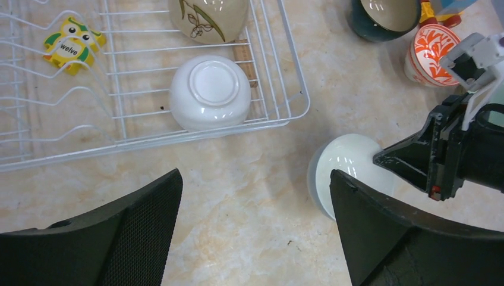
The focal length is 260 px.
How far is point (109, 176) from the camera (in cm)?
33.0
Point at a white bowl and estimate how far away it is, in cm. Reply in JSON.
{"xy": [210, 86], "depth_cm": 30.5}
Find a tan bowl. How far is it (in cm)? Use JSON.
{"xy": [210, 21], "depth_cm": 33.5}
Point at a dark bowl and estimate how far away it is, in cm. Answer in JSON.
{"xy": [369, 28], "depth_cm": 41.6}
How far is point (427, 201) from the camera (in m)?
0.437
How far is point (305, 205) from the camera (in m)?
0.384
